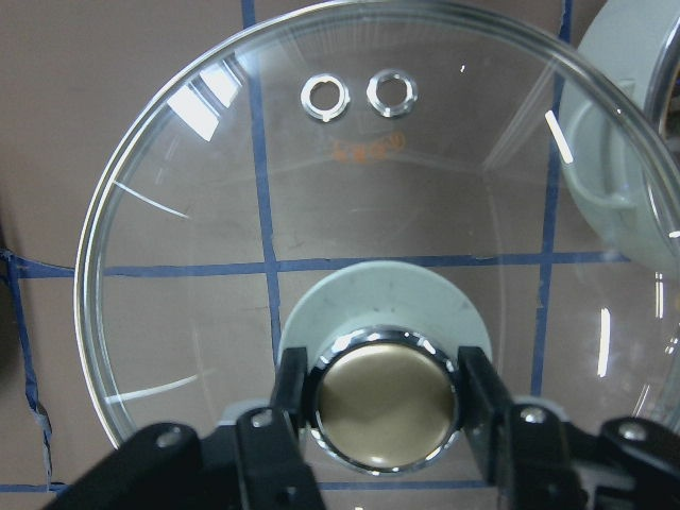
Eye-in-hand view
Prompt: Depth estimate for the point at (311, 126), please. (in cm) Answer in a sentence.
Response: The depth of the point at (311, 126) is 38.4 cm.

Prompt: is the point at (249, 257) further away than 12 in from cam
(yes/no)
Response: yes

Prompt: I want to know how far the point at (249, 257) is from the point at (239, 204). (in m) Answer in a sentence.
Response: Taking depth into account, the point at (249, 257) and the point at (239, 204) are 0.047 m apart.

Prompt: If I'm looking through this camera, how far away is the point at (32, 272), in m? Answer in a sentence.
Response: From the viewpoint of this photo, the point at (32, 272) is 0.439 m away.

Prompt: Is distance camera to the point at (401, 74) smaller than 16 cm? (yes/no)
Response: no

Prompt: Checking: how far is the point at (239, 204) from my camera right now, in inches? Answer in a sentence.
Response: In camera coordinates, the point at (239, 204) has a depth of 16.4 in.

